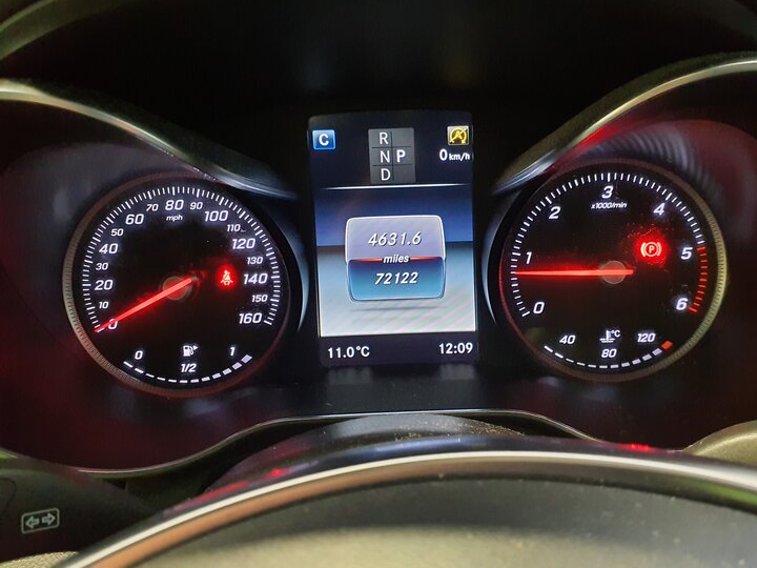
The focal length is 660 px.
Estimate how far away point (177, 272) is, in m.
0.298
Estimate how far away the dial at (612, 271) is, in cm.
30.8
